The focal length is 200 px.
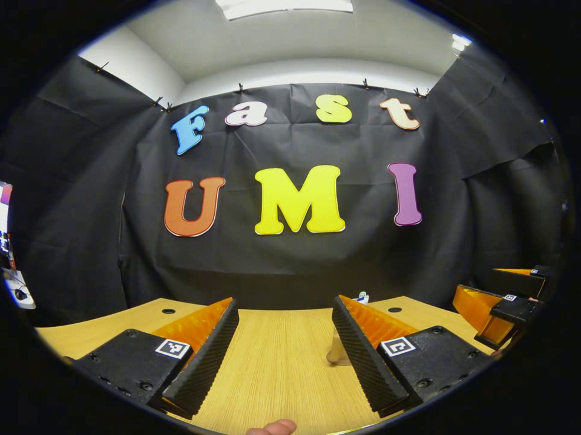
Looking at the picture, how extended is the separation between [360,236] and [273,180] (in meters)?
0.336

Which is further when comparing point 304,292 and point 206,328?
point 304,292

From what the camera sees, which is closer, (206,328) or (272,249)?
(206,328)

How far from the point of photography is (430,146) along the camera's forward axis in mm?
507

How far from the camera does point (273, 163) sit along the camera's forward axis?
1.990 ft

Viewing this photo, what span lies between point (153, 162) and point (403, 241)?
97.9 centimetres

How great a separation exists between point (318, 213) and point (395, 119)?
53.0cm

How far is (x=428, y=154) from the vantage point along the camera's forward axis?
513 mm

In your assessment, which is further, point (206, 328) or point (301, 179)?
point (301, 179)

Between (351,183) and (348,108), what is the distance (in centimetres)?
37.8

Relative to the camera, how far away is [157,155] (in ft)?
2.013

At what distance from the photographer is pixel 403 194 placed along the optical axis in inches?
21.37

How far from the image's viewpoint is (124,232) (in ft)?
1.819

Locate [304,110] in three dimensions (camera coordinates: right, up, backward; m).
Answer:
(0.056, 0.468, -0.636)

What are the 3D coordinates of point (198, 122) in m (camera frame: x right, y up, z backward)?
(-0.371, 0.439, -0.633)

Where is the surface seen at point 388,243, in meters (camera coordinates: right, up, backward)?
(0.311, -0.093, -0.551)

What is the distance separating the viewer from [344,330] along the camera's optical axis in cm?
10.3

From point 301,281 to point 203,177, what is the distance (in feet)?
1.656

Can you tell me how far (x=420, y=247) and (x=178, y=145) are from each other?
971 millimetres

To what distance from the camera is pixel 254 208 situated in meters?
0.588

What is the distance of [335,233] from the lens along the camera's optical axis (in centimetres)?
58.3
